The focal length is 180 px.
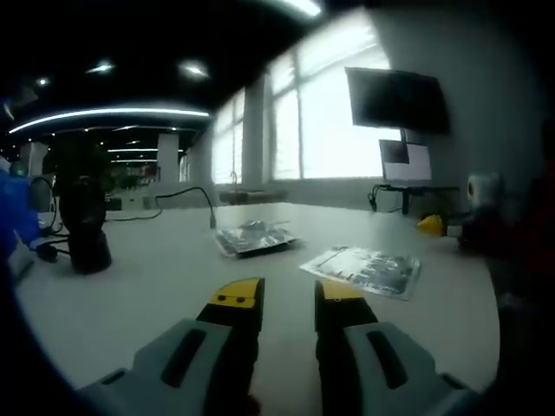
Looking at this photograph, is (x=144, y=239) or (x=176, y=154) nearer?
(x=144, y=239)

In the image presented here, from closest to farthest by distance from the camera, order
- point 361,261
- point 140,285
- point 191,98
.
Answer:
point 140,285
point 361,261
point 191,98

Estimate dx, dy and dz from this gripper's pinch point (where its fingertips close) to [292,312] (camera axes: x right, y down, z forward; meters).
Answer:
(0.012, 0.056, 0.030)

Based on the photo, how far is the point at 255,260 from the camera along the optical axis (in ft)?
0.977

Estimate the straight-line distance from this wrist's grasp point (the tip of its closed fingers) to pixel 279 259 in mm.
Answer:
183

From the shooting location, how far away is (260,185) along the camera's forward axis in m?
2.541

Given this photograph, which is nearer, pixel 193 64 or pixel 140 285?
pixel 140 285

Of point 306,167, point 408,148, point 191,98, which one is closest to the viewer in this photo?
point 408,148

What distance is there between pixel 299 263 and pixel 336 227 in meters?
0.278

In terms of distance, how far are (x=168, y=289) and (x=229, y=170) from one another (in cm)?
351.3

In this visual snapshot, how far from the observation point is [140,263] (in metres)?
0.242

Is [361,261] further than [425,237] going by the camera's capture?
No

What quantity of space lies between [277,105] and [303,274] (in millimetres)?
2402

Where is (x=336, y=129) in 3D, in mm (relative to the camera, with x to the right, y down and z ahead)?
(503, -681, 1572)

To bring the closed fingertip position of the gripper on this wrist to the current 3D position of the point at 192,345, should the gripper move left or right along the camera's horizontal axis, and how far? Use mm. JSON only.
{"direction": "left", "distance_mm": 30}

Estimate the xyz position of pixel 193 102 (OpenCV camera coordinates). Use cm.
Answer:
(-188.8, -210.6, 312.9)

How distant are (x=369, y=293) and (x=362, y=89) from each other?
0.966 meters

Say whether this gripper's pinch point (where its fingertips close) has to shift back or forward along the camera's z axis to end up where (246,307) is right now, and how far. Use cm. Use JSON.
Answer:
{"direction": "back", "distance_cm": 4.6}

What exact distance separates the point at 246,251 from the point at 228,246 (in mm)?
40

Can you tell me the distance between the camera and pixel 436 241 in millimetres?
299

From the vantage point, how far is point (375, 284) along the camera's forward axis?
0.620 feet

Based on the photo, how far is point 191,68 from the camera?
2.112 meters

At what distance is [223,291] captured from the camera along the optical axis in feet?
0.294

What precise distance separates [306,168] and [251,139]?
1151 millimetres

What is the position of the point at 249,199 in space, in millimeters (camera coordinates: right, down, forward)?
(-414, -31, 2222)

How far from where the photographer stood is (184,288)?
188mm

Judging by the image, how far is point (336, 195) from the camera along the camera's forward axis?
1641 millimetres
